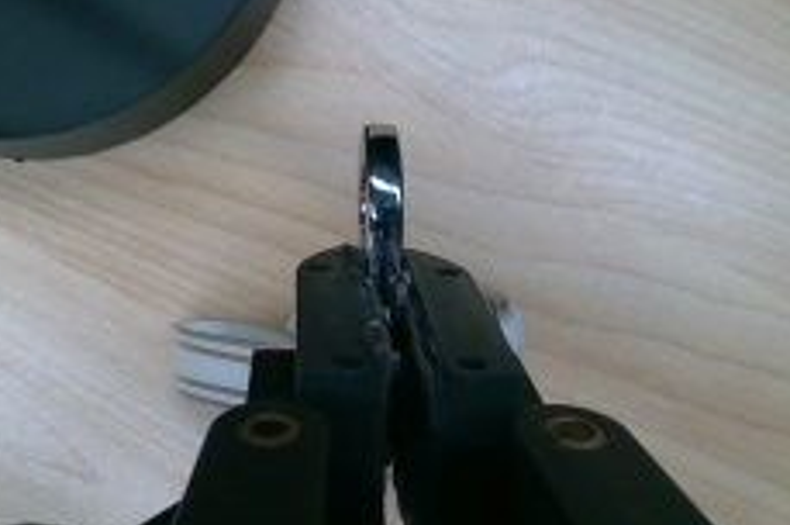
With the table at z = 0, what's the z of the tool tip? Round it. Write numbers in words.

ten centimetres

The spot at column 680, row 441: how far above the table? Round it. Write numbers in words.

zero centimetres

